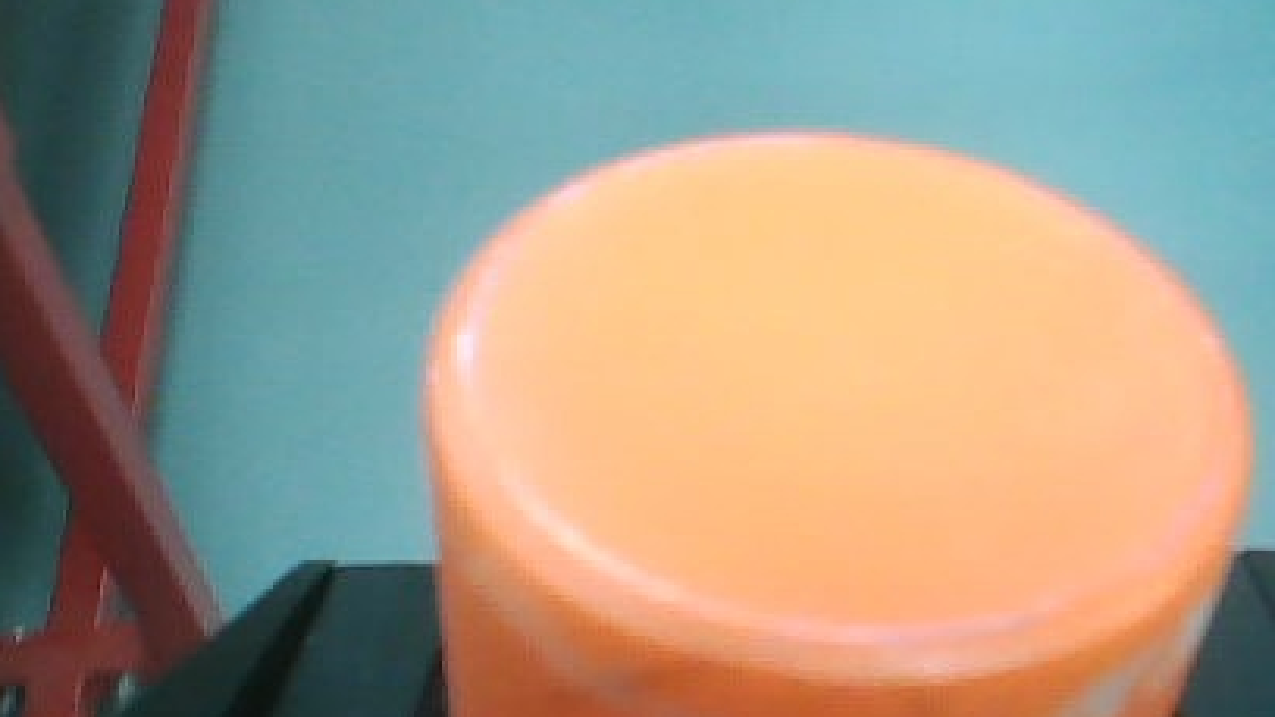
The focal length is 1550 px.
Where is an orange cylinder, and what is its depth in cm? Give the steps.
Location: (847, 443)
Endpoints: (440, 583), (1223, 583)
Span in the image = 1223 - 440 = 783 px
Real span ≈ 4.7 cm
Distance from the camera = focal length × real span / span in the image = 1550 × 4.7 / 783 = 9.3 cm
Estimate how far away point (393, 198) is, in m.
1.555
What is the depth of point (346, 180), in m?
1.574
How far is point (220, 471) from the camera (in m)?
1.332
